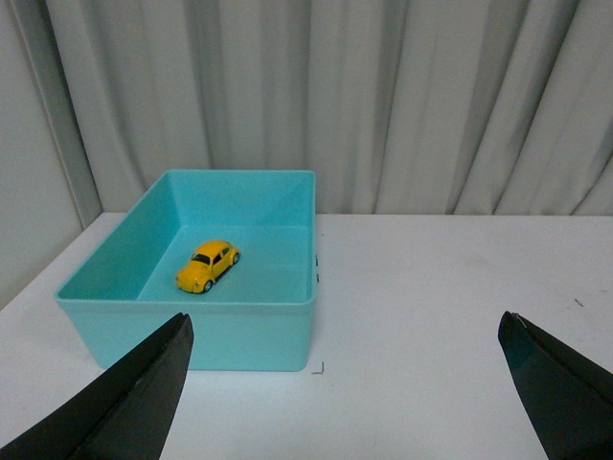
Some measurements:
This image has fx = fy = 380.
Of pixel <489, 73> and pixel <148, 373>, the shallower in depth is pixel <148, 373>.
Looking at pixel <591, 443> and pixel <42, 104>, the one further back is pixel <42, 104>.
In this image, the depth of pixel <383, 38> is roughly 51.8 centimetres.
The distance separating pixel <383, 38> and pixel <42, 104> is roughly 48.4 centimetres.
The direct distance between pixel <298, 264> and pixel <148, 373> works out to 49.0 centimetres.
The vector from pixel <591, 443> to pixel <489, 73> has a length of 60.1 centimetres.
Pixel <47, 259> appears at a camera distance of 56.5 centimetres.
